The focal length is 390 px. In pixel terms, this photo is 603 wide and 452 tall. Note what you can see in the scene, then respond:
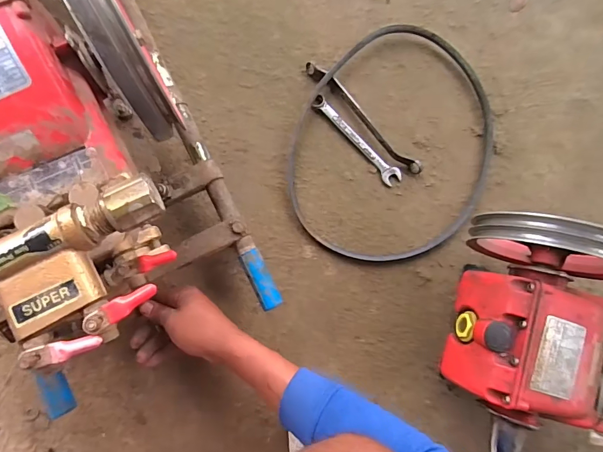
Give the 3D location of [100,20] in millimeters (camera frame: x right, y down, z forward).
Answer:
(-144, -148, 280)

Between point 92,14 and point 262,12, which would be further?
point 262,12

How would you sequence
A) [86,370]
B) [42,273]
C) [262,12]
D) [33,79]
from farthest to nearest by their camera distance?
[262,12] > [86,370] > [33,79] > [42,273]

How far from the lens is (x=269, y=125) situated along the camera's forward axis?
22.32 inches

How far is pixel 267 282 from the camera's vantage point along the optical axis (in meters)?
0.49

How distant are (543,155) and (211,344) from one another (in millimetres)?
576

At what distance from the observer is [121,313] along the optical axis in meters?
0.25

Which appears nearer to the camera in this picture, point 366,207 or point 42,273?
point 42,273

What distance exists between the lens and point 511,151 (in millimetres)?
617

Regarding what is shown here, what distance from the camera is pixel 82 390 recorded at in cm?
52.6

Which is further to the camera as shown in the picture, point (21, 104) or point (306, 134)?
point (306, 134)

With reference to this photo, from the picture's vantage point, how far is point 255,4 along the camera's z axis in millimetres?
591

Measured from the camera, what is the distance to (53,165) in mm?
327

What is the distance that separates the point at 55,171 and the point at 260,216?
283 mm

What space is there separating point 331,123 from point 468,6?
307mm

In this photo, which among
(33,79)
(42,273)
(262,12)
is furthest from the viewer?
(262,12)

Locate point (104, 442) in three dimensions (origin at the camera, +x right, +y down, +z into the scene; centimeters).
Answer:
(-26.2, 29.0, 52.5)

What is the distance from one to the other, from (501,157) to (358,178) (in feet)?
0.75

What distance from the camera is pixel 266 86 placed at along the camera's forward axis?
58.4cm

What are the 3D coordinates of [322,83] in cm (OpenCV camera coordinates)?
(3.1, -20.9, 57.4)

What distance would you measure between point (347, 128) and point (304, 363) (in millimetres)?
349

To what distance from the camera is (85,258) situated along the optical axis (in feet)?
0.87

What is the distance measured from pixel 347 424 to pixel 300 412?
0.05 meters
